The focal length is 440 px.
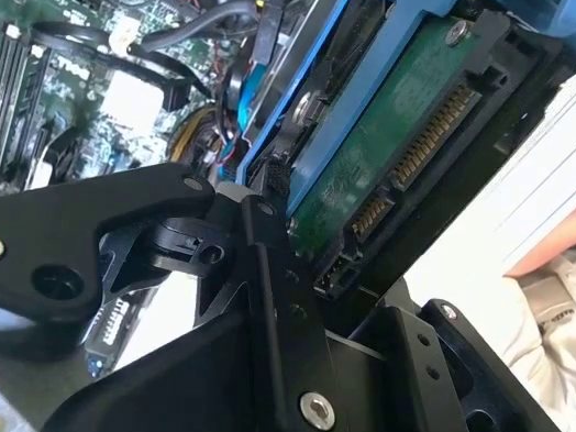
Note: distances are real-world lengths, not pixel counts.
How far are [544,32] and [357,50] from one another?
7.0cm

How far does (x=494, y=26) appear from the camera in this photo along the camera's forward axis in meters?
0.09

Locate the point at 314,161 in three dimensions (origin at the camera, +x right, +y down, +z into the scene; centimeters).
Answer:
(0.8, -1.7, 13.4)

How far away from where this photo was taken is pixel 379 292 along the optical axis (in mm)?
110

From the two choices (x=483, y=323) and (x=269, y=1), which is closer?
(x=269, y=1)

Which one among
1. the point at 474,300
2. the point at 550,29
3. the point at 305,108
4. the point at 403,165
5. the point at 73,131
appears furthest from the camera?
the point at 474,300

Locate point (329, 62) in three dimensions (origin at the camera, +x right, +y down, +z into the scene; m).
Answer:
(0.015, -0.056, 0.158)

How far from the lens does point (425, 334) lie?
95 mm

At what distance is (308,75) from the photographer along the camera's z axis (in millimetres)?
168

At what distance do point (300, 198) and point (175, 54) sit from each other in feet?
0.91

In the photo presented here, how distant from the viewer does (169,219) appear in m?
0.10

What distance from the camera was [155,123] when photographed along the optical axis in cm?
39.0

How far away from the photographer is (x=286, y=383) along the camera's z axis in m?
0.07

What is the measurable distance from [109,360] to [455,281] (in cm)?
38.9

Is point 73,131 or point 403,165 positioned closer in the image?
point 403,165

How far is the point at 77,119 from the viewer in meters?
0.39

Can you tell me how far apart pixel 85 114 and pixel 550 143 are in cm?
44.0

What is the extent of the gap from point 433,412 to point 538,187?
1.475ft

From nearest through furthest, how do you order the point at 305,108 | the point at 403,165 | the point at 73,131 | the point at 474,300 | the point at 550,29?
the point at 550,29
the point at 403,165
the point at 305,108
the point at 73,131
the point at 474,300

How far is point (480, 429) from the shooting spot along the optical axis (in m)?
0.10

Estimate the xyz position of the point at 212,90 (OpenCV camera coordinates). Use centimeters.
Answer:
(-6.3, -10.5, 36.6)

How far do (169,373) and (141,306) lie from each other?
0.37 metres

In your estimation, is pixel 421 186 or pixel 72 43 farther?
pixel 72 43
